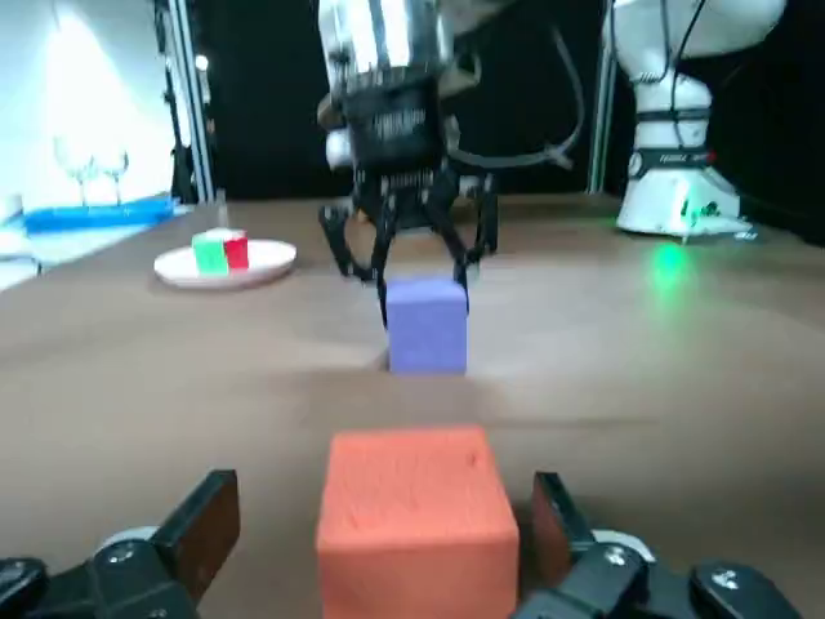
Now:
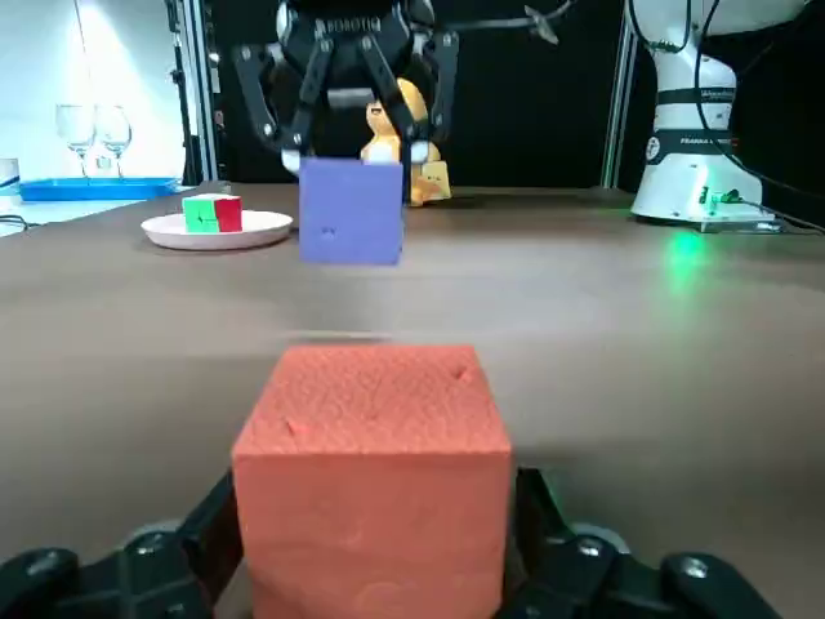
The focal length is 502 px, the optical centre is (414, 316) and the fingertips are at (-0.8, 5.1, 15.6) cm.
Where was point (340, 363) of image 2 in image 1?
[380, 455]
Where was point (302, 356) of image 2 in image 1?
[349, 449]
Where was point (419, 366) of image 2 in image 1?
[442, 455]
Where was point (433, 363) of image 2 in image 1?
[453, 451]
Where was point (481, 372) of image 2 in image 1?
[489, 457]
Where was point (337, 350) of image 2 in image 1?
[375, 440]
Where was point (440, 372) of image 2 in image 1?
[459, 460]
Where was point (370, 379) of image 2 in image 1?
[406, 471]
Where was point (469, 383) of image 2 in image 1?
[482, 470]
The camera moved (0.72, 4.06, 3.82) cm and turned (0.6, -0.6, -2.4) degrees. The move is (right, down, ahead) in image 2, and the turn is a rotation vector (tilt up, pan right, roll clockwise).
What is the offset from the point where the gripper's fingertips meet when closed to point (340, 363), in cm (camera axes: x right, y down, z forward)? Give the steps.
Same point in image 1: (380, 455)
Lens distortion: small
Corrected for the turn = (380, 455) rotated by (-0.6, 0.6, 2.4) degrees = (379, 459)
Disparity in y = 459 − 363 = 96 px
Pixels from centre = 459 − 316 = 143 px
Depth = (focal length × move down − pixels from centre × move ahead) ÷ disparity = (502 × 4.06 − 143 × 3.82) ÷ 96 = (2038.12 − 546.26) ÷ 96 = 1491.86 ÷ 96 = 15.5 cm
Right of the camera = (x − centre x) × depth ÷ focal length = (340 − 414) × 15.5 ÷ 502 = -2.3 cm
Down from the camera = (y − centre y) × depth ÷ focal length = (363 − 316) × 15.5 ÷ 502 = 1.5 cm
From the fingertips = (right, down, depth) − fingertips = (-2.3, 1.5, 15.5) − (-0.8, 5.1, 15.6) = (-1.5, -3.6, -0.1) cm
Would closing now pinch that exact spot? no
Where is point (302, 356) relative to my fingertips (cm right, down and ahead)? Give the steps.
Same point in image 1: (349, 449)
Lens distortion: small
Corrected for the turn = (349, 449) rotated by (-0.6, 0.6, 2.4) degrees = (349, 452)
Disparity in y = 452 − 356 = 96 px
Pixels from centre = 452 − 316 = 136 px
Depth = (focal length × move down − pixels from centre × move ahead) ÷ disparity = (502 × 4.06 − 136 × 3.82) ÷ 96 = (2038.12 − 519.52) ÷ 96 = 1518.6 ÷ 96 = 15.8 cm
Right of the camera = (x − centre x) × depth ÷ focal length = (302 − 414) × 15.8 ÷ 502 = -3.5 cm
Down from the camera = (y − centre y) × depth ÷ focal length = (356 − 316) × 15.8 ÷ 502 = 1.3 cm
From the fingertips = (right, down, depth) − fingertips = (-3.5, 1.3, 15.8) − (-0.8, 5.1, 15.6) = (-2.7, -3.8, 0.2) cm
Would closing now pinch that exact spot? no
